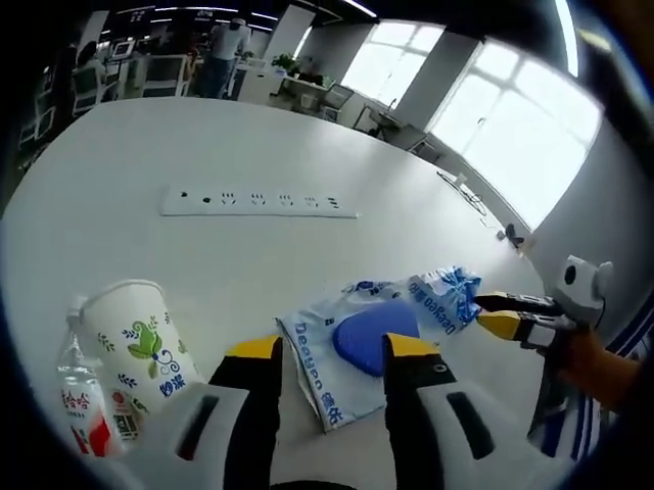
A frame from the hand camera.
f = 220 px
Does the white pouch near <315, 352> or the power strip near <257, 201> sit farther from the camera? -> the power strip
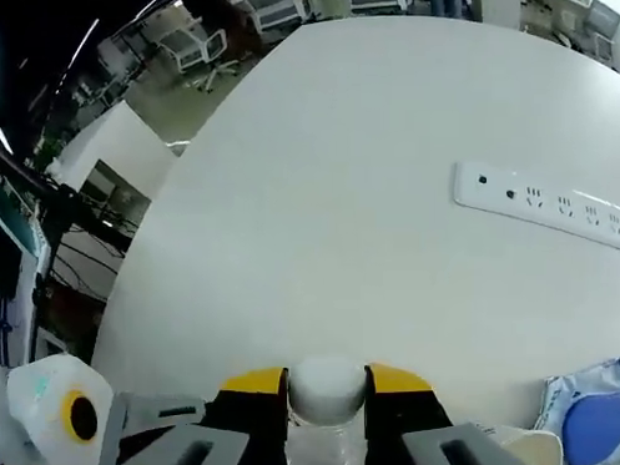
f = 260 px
Does point <223, 38> or point <394, 97> sit farther from the camera? -> point <223, 38>
